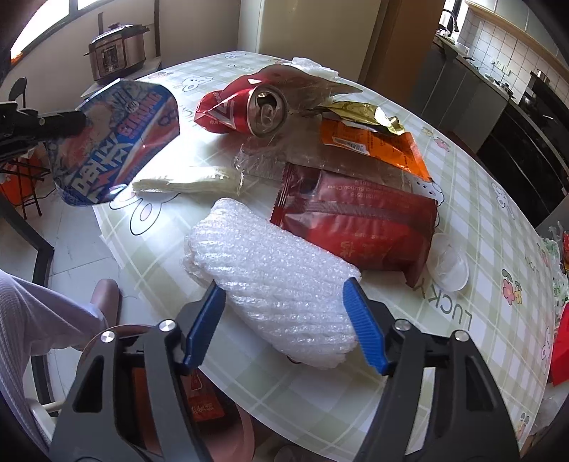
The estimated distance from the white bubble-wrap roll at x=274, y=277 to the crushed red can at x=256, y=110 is 148 mm.
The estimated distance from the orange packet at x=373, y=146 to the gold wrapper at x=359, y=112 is 53 mm.
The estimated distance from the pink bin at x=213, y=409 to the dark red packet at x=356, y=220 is 392 mm.
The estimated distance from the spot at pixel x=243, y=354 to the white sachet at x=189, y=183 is 152 mm.
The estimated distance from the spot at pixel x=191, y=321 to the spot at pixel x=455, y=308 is 228 mm.
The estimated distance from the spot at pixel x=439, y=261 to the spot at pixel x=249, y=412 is 219 mm.
